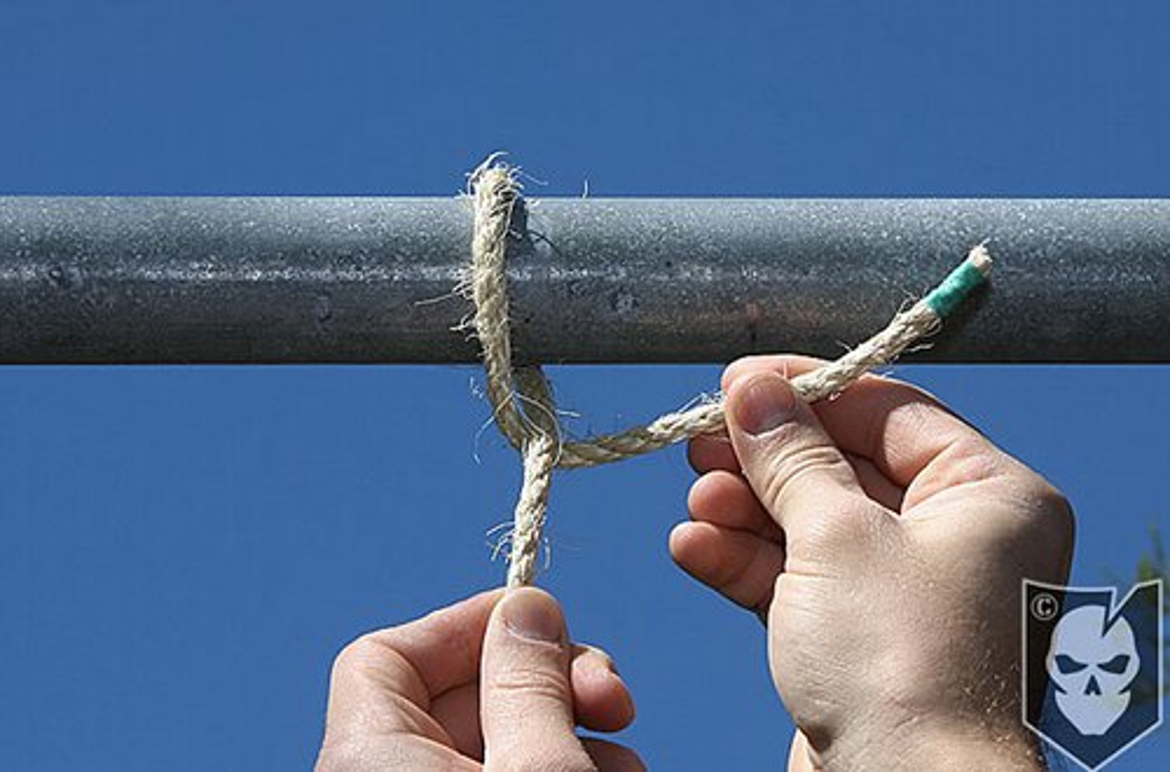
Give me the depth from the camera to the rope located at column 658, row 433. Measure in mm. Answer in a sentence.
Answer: The rope located at column 658, row 433 is at a depth of 859 millimetres.
